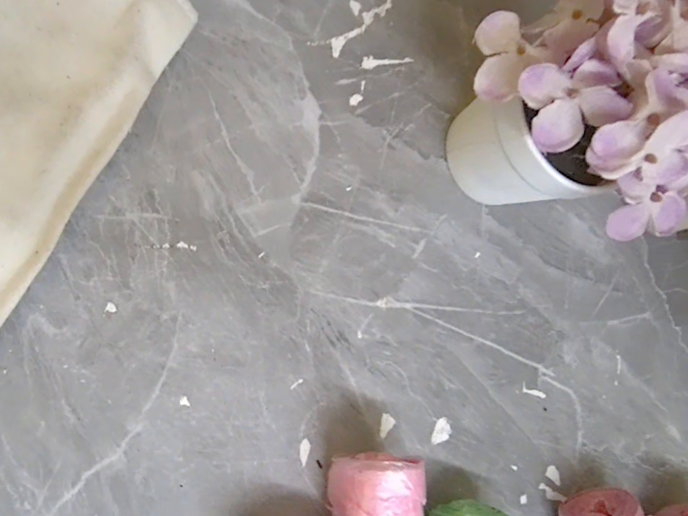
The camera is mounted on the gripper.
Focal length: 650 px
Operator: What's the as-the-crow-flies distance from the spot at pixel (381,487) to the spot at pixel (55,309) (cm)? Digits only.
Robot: 15.0
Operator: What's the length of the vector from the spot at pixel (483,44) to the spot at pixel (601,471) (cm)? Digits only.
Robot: 21.1
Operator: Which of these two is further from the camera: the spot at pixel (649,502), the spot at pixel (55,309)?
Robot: spot at pixel (649,502)
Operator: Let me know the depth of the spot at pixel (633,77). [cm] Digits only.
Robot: 28.1
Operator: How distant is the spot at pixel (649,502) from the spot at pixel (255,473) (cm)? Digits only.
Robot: 21.6
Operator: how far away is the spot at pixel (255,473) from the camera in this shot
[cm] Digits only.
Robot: 28.2
